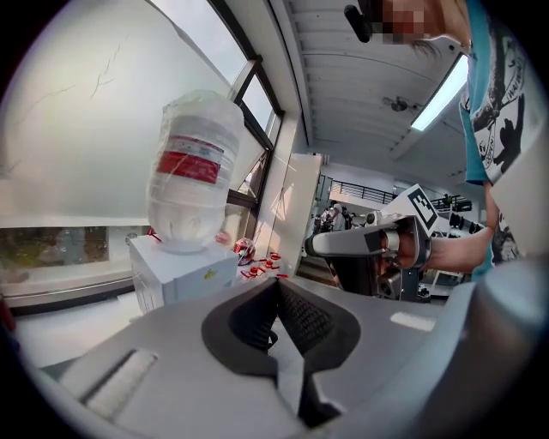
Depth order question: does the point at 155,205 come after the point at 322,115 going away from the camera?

No

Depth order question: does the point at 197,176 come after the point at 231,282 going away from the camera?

No

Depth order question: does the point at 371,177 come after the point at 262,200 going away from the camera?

Yes

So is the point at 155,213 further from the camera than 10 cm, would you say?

Yes

